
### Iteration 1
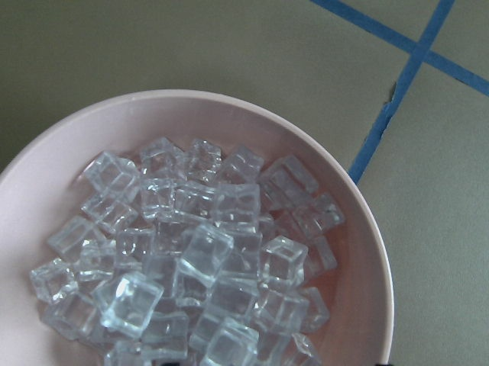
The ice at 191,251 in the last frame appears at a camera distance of 179 millimeters.
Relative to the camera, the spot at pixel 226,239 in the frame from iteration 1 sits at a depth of 178 millimeters.

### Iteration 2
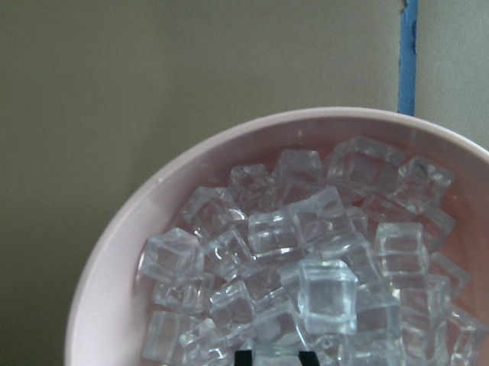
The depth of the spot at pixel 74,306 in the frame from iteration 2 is 129 millimeters.
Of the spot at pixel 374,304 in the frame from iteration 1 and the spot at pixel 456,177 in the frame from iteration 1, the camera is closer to the spot at pixel 374,304 in the frame from iteration 1.

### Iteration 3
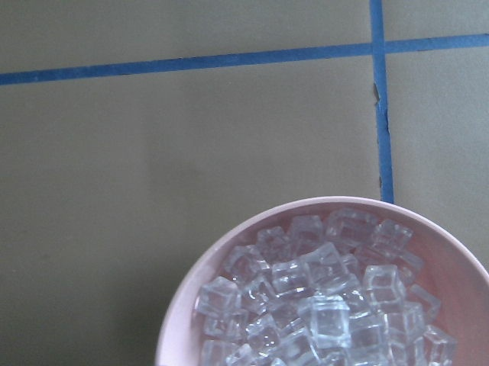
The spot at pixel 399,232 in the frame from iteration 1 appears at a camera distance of 264 millimeters.

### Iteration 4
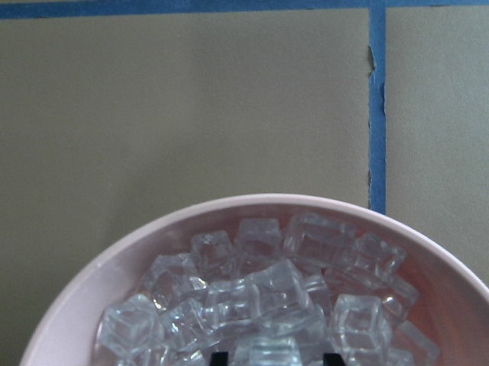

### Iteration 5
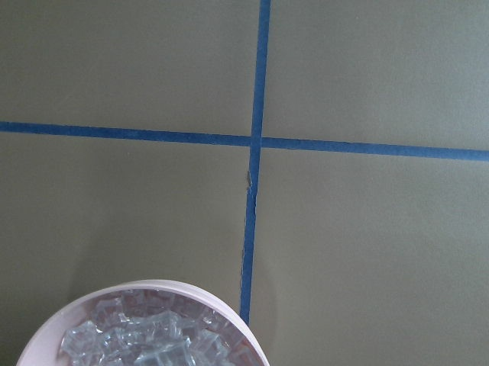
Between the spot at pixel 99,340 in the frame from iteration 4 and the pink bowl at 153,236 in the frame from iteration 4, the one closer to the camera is the pink bowl at 153,236 in the frame from iteration 4.
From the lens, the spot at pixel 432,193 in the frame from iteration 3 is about 294 millimeters away.
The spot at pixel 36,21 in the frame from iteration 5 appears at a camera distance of 349 millimeters.
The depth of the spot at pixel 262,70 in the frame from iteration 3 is 298 millimeters.
